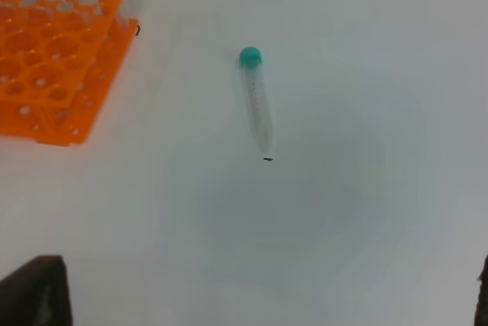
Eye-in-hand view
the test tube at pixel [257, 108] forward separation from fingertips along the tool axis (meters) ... 0.388
